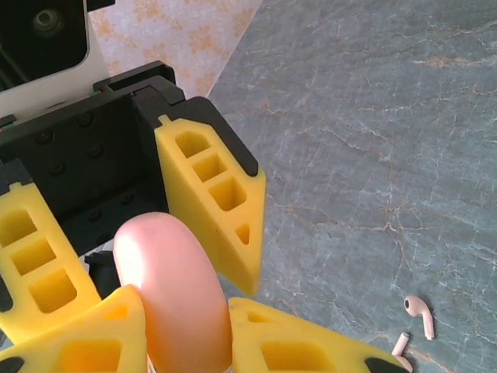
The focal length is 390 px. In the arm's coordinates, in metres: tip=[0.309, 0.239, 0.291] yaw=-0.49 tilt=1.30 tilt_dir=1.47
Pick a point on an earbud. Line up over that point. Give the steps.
Earbud: at (416, 306)
Where the gripper would land: (194, 314)
Offset right in the image ≈ -0.064 m (as if seen from straight overhead; perspective puts the point's pixel right of the landing spot)
Offset up in the image ≈ 0.068 m
Image right, in the arm's axes = (cos(yaw), sin(yaw)) = (cos(-0.49), sin(-0.49)) = (0.882, -0.471)
Image up, in the arm's axes = (-sin(yaw), cos(yaw)) = (0.471, 0.882)
Move = offset right × image right + offset up × image up = -0.064 × (0.882, -0.471) + 0.068 × (0.471, 0.882) = (-0.024, 0.090) m
Target = tip + move = (0.309, 0.239) + (-0.024, 0.090) = (0.285, 0.329) m
Length of the move = √((-0.024)² + 0.090²) = 0.093 m
Lined up before moving (within 0.02 m)? 0.093 ≥ 0.02, so no
